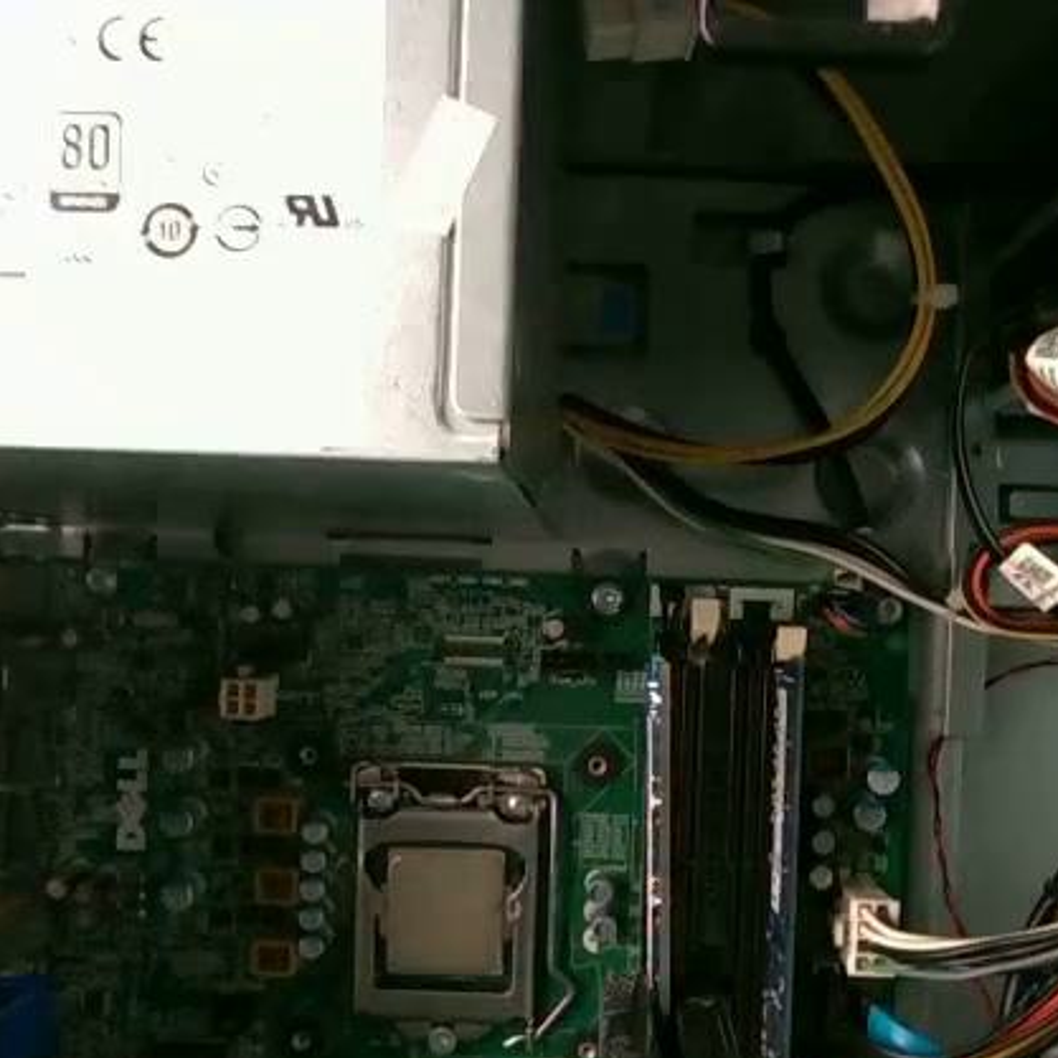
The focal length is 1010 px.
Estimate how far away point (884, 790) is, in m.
0.253
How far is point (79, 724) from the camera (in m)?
0.261
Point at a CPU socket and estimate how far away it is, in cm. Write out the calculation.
Position in the image: (447, 838)
Opposite edges: (452, 767), (452, 1026)
Span in the image = 1026 − 767 = 259 px
Actual span ≈ 6.6 cm
Depth = focal length × actual span ÷ span in the image = 1010 × 6.6 ÷ 259 = 25.7 cm
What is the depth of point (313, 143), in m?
0.118
